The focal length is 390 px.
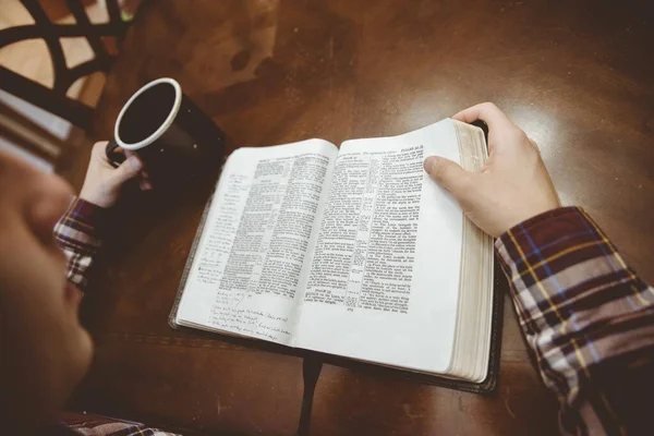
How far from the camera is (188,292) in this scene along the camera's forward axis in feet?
1.94

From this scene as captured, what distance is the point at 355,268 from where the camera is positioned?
1.61ft

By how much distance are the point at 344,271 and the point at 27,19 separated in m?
2.04

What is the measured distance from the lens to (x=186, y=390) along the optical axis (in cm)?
60

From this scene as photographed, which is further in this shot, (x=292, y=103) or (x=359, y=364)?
(x=292, y=103)

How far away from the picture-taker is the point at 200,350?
2.00 ft

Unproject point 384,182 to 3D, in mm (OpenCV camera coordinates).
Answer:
(77, -47, 524)

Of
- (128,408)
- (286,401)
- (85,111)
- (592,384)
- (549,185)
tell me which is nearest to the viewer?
(592,384)

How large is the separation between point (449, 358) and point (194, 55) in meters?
0.84

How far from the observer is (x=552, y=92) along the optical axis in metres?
0.57

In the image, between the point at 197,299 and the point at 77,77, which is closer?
the point at 197,299

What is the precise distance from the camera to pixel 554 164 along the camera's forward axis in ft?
1.72

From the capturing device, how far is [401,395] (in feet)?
1.60

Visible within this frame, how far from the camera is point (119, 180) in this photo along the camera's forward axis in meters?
0.72

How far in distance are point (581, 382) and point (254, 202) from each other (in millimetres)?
466

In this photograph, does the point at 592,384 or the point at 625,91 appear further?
the point at 625,91

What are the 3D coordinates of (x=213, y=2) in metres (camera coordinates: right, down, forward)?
(-0.27, -0.52, 0.94)

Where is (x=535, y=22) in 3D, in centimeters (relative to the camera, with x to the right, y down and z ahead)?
(33, -31, 61)

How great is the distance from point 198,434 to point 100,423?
0.44ft

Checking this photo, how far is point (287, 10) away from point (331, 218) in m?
0.53

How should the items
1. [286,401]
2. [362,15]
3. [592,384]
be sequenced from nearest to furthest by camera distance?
[592,384] → [286,401] → [362,15]

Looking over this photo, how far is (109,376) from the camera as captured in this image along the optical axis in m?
0.66

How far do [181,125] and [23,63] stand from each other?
6.48 feet
